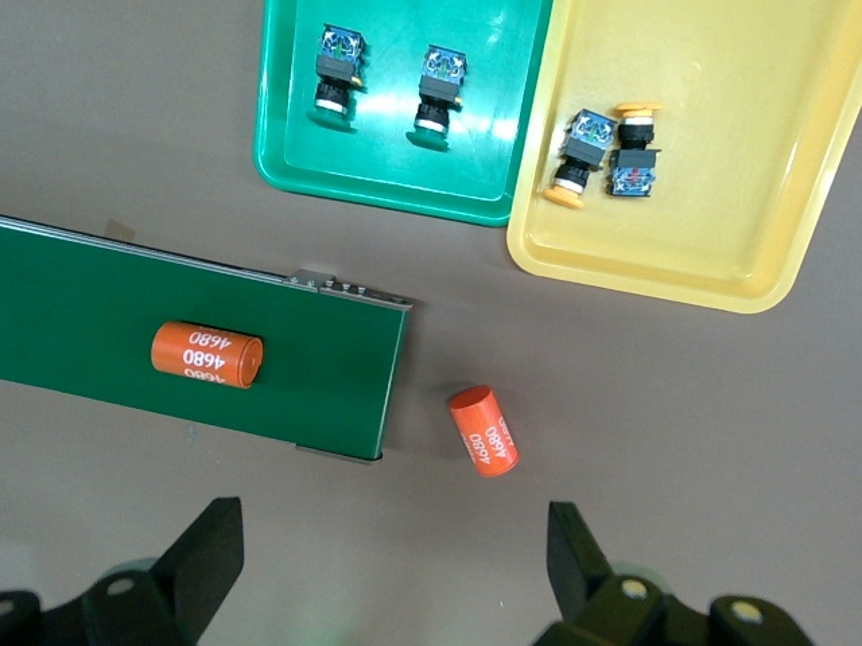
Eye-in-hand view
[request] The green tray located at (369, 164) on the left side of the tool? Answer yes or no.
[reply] Yes
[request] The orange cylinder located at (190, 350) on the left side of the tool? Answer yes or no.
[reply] Yes
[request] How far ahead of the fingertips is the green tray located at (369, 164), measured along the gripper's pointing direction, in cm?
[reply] 34.8 cm
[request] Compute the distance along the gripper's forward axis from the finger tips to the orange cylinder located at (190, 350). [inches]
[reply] 11.2 in
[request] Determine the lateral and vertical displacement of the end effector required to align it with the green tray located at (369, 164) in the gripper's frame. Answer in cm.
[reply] 4.7 cm to the left; 17.2 cm up
